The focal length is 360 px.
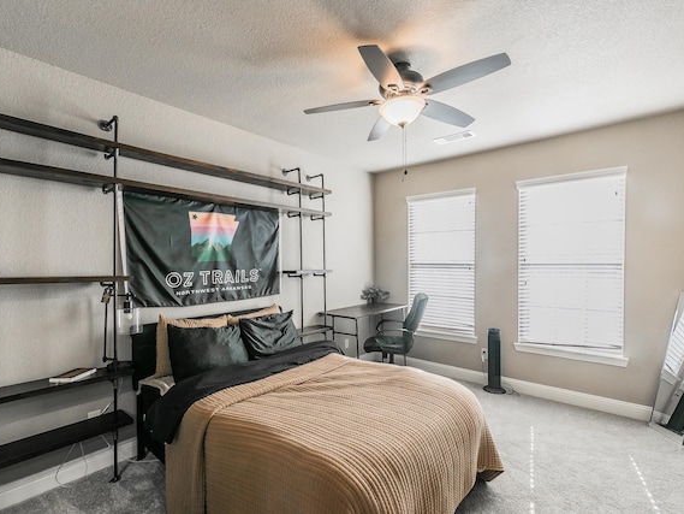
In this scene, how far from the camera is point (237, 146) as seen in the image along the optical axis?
3494 millimetres

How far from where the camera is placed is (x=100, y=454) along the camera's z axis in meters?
2.49

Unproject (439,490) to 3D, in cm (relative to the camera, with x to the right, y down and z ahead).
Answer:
(48, 115, 178)

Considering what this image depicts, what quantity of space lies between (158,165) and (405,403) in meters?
2.61

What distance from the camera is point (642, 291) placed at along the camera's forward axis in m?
3.42

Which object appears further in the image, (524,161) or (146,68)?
(524,161)

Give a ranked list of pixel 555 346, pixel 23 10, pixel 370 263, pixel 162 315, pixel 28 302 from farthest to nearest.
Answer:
pixel 370 263 → pixel 555 346 → pixel 162 315 → pixel 28 302 → pixel 23 10

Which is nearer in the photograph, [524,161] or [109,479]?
[109,479]

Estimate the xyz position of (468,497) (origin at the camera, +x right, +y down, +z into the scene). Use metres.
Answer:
(0.78, 1.48, 2.24)

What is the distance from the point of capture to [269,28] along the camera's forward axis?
198 cm

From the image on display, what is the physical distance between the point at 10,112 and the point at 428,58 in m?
2.66

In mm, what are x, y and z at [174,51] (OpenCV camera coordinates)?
(-1038, -1274, 2176)

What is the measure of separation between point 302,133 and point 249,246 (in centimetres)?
126

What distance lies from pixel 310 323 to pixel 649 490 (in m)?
3.09

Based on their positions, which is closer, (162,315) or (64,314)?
(64,314)

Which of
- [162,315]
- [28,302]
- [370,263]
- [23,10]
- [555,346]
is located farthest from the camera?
[370,263]

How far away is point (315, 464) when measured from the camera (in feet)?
4.96

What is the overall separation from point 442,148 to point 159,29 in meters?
3.11

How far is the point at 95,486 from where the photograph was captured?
229 cm

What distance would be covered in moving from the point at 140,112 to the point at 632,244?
449 centimetres

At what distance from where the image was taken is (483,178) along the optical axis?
4336 mm

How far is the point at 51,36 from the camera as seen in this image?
2015 millimetres

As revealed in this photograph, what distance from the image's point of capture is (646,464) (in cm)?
263
